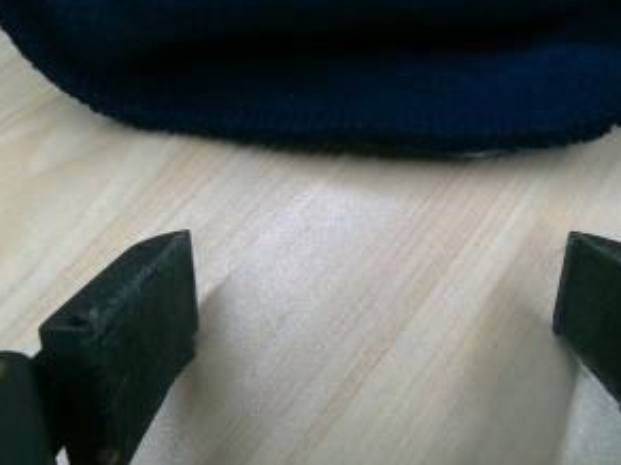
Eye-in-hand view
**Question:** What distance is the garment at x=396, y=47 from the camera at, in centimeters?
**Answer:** approx. 12.7 centimeters

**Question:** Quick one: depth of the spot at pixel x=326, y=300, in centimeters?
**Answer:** approx. 10.6 centimeters

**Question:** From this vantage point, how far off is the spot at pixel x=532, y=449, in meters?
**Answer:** approx. 0.089 meters

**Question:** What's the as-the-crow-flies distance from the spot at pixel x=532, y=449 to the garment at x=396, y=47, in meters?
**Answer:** approx. 0.104 meters

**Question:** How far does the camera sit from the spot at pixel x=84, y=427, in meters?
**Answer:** approx. 0.063 meters

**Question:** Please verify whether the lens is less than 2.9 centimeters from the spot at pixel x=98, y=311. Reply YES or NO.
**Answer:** NO

